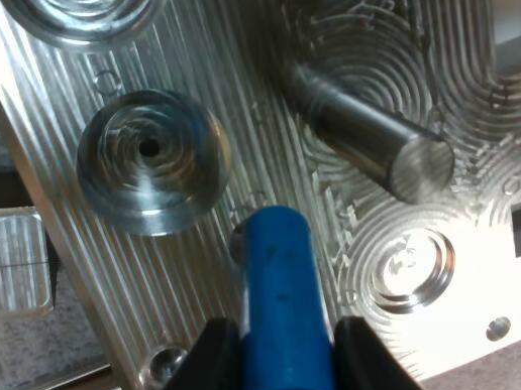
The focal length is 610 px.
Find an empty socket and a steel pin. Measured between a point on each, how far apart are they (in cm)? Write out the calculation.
Empty socket: pixel (150, 161), depth ≈ 16.8 cm
Steel pin: pixel (368, 141), depth ≈ 14.6 cm
Offset across the image ≈ 5.5 cm
Depth offset = 16.8 − 14.6 = 2.2 cm
Distance = √(offset across the image² + depth offset²) = √(5.5² + 2.2²) = 5.9 cm
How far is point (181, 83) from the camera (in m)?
0.159
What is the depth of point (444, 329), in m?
0.214
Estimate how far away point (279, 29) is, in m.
0.160
